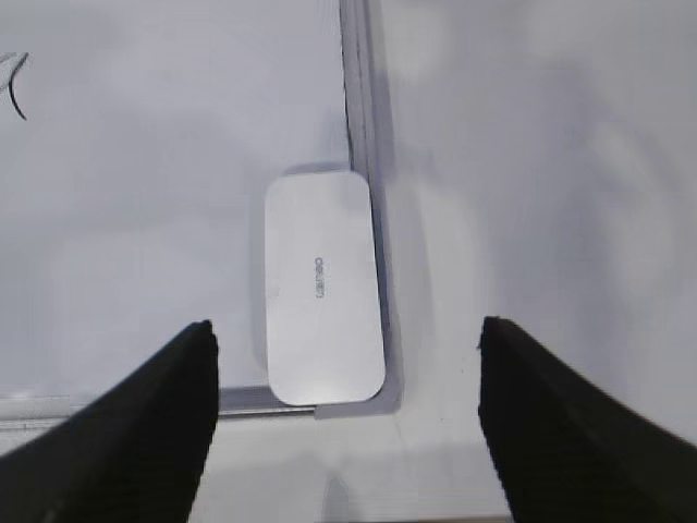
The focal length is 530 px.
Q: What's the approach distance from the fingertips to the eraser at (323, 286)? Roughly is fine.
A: ~154 mm
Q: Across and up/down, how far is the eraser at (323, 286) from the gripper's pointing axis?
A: left: 9 mm / down: 68 mm
